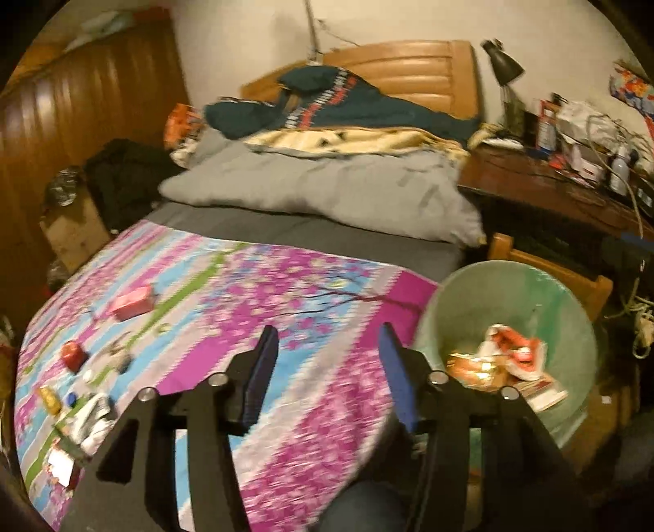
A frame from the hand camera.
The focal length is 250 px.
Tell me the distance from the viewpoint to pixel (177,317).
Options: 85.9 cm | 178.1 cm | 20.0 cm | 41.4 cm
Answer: 41.4 cm
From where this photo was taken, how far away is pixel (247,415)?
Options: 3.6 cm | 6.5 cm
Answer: 6.5 cm
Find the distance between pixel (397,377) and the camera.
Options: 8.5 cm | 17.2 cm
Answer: 8.5 cm
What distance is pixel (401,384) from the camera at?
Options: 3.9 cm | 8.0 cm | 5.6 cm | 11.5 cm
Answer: 8.0 cm
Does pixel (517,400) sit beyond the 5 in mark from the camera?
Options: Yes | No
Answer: No
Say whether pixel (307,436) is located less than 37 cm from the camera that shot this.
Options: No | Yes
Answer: Yes
